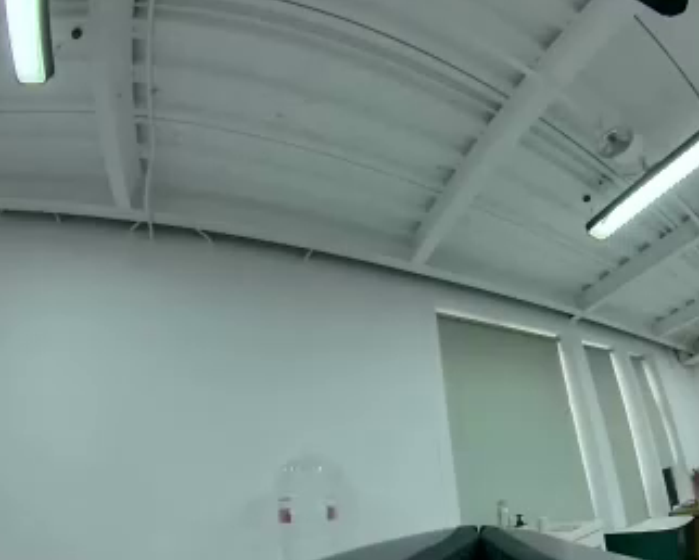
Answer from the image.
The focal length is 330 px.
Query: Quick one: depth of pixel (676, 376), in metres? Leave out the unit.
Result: 2.96
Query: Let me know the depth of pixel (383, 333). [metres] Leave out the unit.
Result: 2.24
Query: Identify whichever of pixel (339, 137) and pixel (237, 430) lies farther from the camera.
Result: pixel (339, 137)
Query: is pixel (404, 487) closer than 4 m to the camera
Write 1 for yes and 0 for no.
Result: 1
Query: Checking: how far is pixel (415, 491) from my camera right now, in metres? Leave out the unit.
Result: 1.61
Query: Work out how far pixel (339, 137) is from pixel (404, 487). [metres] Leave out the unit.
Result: 2.03
